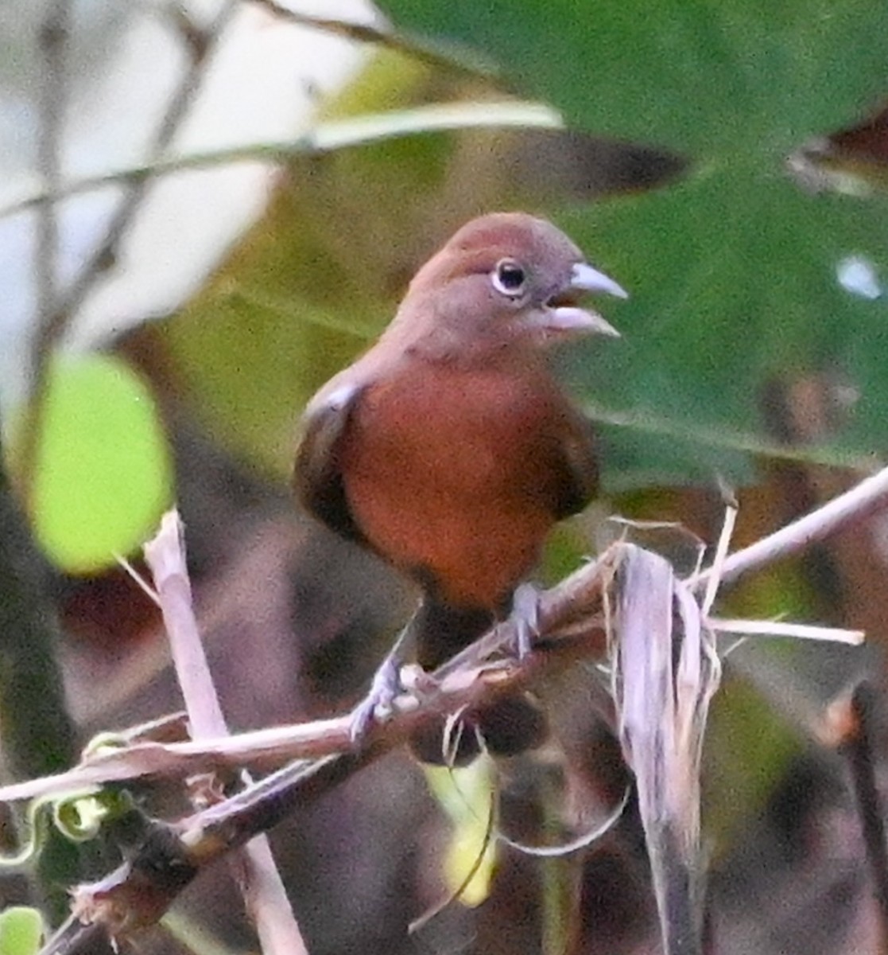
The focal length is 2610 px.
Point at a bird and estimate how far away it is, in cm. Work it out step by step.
Location: (461, 438)
Edge pixels: (415, 746), (510, 212)
Apparent size = √((510 − 415)² + (746 − 212)²) = 542 px
Real size ≈ 8.9 cm
Distance from the camera = focal length × real size / apparent size = 2610 × 8.9 / 542 = 42.9 cm
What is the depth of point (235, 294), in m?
0.522
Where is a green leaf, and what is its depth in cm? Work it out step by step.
Location: (97, 463)
Edge pixels: (91, 570), (103, 356)
Apparent size = √((103 − 91)² + (570 − 356)²) = 214 px
Real size ≈ 3.8 cm
Distance from the camera = focal length × real size / apparent size = 2610 × 3.8 / 214 = 46.3 cm
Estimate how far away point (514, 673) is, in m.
0.355
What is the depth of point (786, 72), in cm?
44.0
